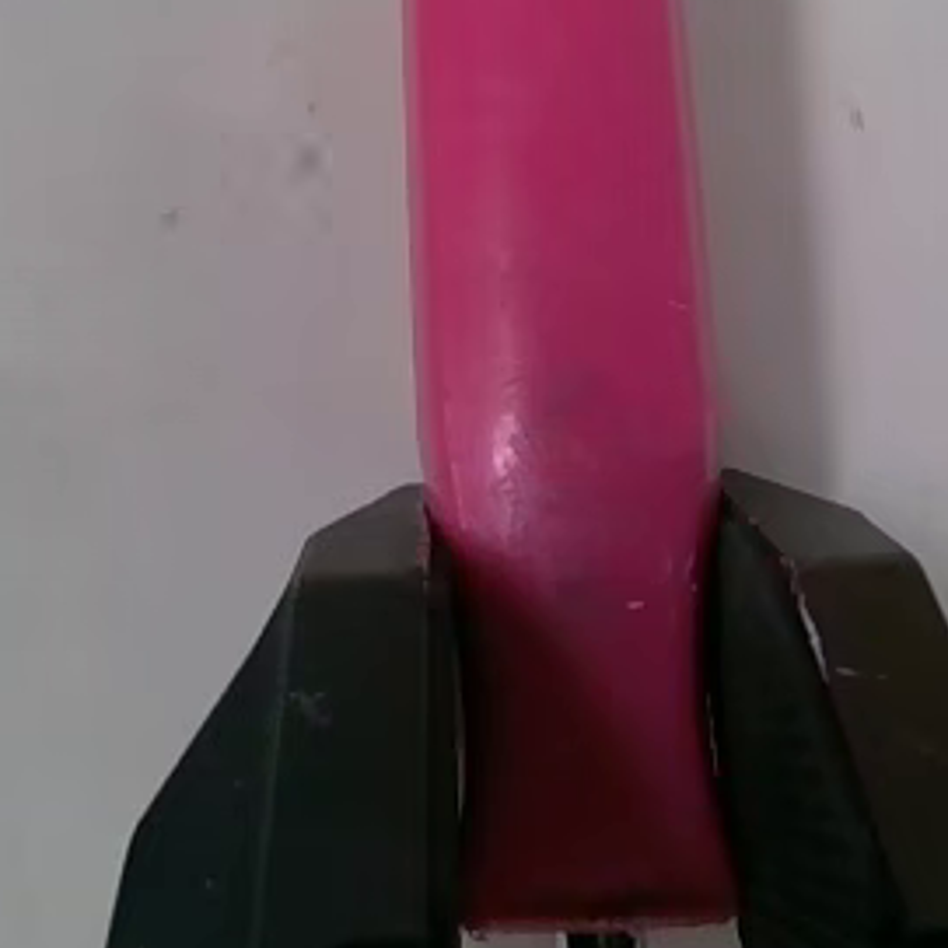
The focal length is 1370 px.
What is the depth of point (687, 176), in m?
0.10
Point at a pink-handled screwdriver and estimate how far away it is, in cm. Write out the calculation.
Pixel: (540, 99)
Edges: (416, 328), (699, 312)
Apparent span = √((699 − 416)² + (328 − 312)²) = 283 px
Physical span ≈ 1.9 cm
Distance = focal length × physical span ÷ apparent span = 1370 × 1.9 ÷ 283 = 9.2 cm
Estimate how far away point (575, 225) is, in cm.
9.2
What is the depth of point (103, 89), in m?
0.11
